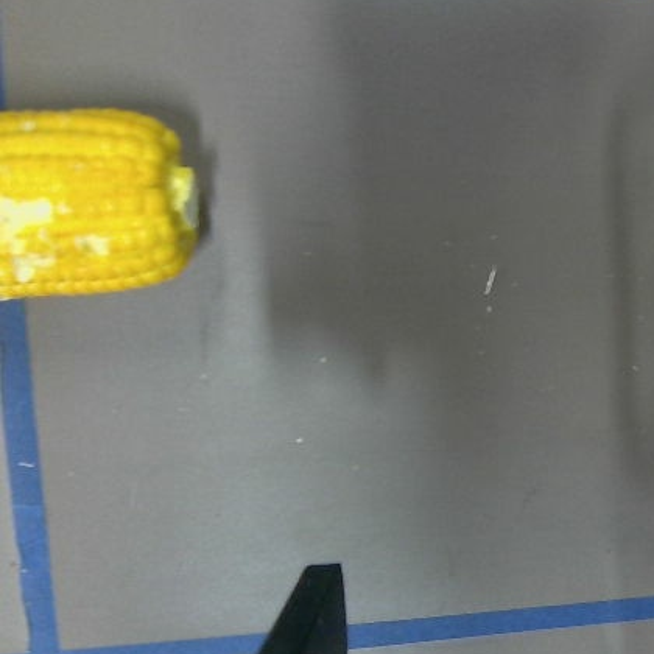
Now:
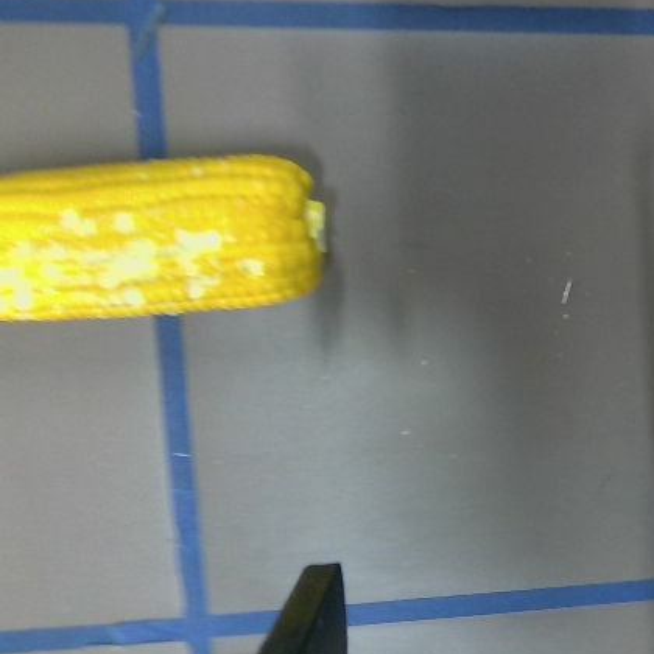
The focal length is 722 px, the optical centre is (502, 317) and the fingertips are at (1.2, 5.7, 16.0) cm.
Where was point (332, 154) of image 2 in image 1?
[213, 113]
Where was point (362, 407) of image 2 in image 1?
[246, 410]
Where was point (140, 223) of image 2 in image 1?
out of view
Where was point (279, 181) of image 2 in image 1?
[132, 141]
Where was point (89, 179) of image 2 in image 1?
out of view
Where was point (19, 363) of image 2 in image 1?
out of view
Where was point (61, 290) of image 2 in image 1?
out of view
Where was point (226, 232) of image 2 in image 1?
[60, 201]
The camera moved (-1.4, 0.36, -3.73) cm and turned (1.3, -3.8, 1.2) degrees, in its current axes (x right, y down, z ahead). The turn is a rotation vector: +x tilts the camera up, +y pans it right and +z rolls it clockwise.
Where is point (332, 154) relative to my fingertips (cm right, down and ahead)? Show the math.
In image 1: (213, 113)
Lens distortion: small
Without the rotation = (213, 113) rotated by (-1.3, 3.8, -1.2) degrees = (265, 141)
Shift in x = 265 - 332 = -67 px
Pixels from centre = 265 - 502 = -237 px
Depth = (focal length * move right - pixels from centre * move ahead) / shift = (722 * (-1.4) - (-237) * (-3.73)) / (-67) = (-1010.8 - 884.01) / (-67) = -1894.81 / (-67) = 28.3 cm
Right of the camera = (x - centre x) * depth / focal length = (332 - 502) * 28.3 / 722 = -6.7 cm
Down from the camera = (y - centre y) * depth / focal length = (154 - 317) * 28.3 / 722 = -6.4 cm
Offset = (right, down, depth) - fingertips = (-6.7, -6.4, 28.3) - (1.2, 5.7, 16.0) = (-7.9, -12.1, 12.3) cm
If I closed now, would that point be between the fingertips? no
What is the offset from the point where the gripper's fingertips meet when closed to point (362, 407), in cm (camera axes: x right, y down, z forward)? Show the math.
In image 1: (246, 410)
Lens distortion: small
Without the rotation = (246, 410) rotated by (-1.3, 3.8, -1.2) degrees = (300, 429)
Shift in x = 300 - 362 = -62 px
Pixels from centre = 300 - 502 = -202 px
Depth = (focal length * move right - pixels from centre * move ahead) / shift = (722 * (-1.4) - (-202) * (-3.73)) / (-62) = (-1010.8 - 753.46) / (-62) = -1764.26 / (-62) = 28.5 cm
Right of the camera = (x - centre x) * depth / focal length = (362 - 502) * 28.5 / 722 = -5.5 cm
Down from the camera = (y - centre y) * depth / focal length = (407 - 317) * 28.5 / 722 = 3.6 cm
Offset = (right, down, depth) - fingertips = (-5.5, 3.6, 28.5) - (1.2, 5.7, 16.0) = (-6.7, -2.1, 12.5) cm
If I closed now, would that point be between the fingertips? no
